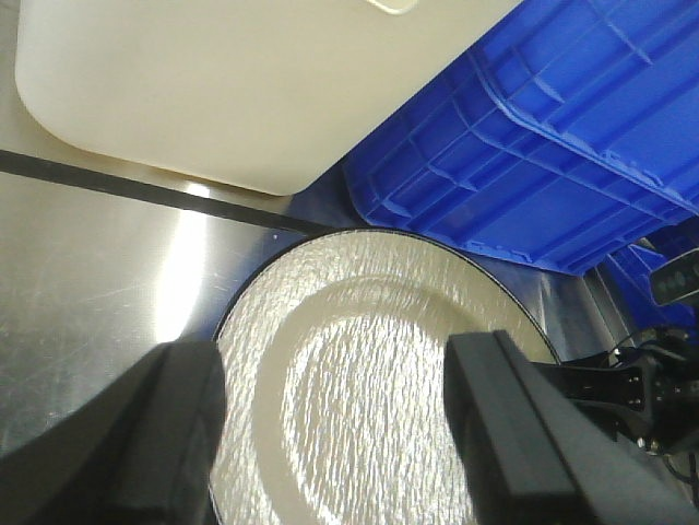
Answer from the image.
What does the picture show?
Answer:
A gripper's two dark fingers are over a round, pale plate with a dark rim on a shiny metal surface, near a blue crate and a large off-white object.
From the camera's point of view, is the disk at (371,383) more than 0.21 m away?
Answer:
yes
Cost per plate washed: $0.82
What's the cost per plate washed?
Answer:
$0.82 per plate
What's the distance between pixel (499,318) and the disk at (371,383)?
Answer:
The distance separating pixel (499,318) and the disk at (371,383) is roughly 0.103 m.
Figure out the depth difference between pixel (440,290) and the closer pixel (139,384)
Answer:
Compared with pixel (139,384), pixel (440,290) is farther from the lens by 0.267 m.
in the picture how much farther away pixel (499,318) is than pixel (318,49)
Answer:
The difference in camera distance, pixel (499,318) minus pixel (318,49), is 0.063 m.
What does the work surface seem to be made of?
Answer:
It seems to be made of metal, likely stainless steel.
